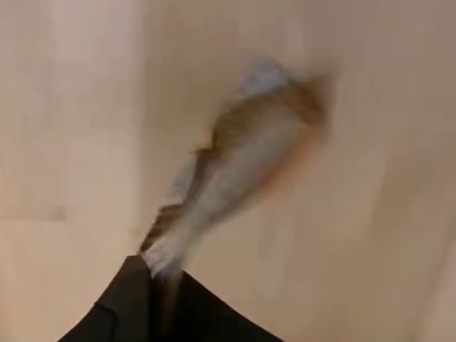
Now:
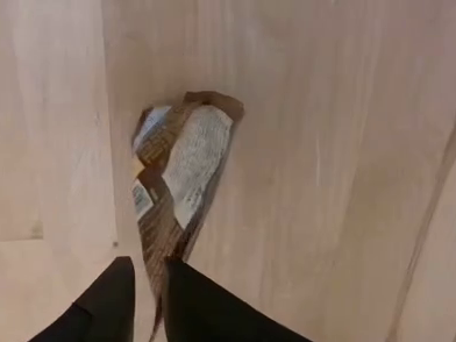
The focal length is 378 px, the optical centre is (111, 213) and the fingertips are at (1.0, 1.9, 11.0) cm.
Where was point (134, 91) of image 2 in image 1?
[171, 83]
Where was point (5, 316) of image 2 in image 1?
[20, 298]
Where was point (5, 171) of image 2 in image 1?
[32, 151]
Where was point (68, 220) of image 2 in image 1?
[91, 203]
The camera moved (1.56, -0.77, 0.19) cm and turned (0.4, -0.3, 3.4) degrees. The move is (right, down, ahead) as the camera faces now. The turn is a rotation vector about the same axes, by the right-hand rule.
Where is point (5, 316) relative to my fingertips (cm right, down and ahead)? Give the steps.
Match in image 1: (20, 298)
Lens distortion: small
With the camera's turn undone = (20, 298) rotated by (-0.4, 0.3, -3.4) degrees = (27, 306)
Shift in x = 27 − 5 = 22 px
Pixels from centre = 27 − 111 = -84 px
Depth = (focal length × move right − pixels from centre × move ahead) / shift = (378 × 1.56 − (-84) × 0.19) / 22 = (589.68 − (-15.96)) / 22 = 605.64 / 22 = 27.5 cm
Right of the camera = (x − centre x) × depth / focal length = (5 − 111) × 27.5 / 378 = -7.7 cm
Down from the camera = (y − centre y) × depth / focal length = (316 − 213) × 27.5 / 378 = 7.5 cm
From the fingertips = (right, down, depth) − fingertips = (-7.7, 7.5, 27.5) − (1.0, 1.9, 11.0) = (-8.7, 5.6, 16.5) cm
If I closed now, would that point be between the fingertips? no
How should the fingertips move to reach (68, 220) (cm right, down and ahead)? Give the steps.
Match in image 1: (91, 203)
Lens distortion: small
With the camera's turn undone = (91, 203) rotated by (-0.4, 0.3, -3.4) degrees = (93, 207)
Shift in x = 93 − 68 = 25 px
Pixels from centre = 93 − 111 = -18 px
Depth = (focal length × move right − pixels from centre × move ahead) / shift = (378 × 1.56 − (-18) × 0.19) / 25 = (589.68 − (-3.42)) / 25 = 593.1 / 25 = 23.7 cm
Right of the camera = (x − centre x) × depth / focal length = (68 − 111) × 23.7 / 378 = -2.7 cm
Down from the camera = (y − centre y) × depth / focal length = (220 − 213) × 23.7 / 378 = 0.4 cm
From the fingertips = (right, down, depth) − fingertips = (-2.7, 0.4, 23.7) − (1.0, 1.9, 11.0) = (-3.7, -1.5, 12.7) cm
If I closed now, would that point be between the fingertips? no
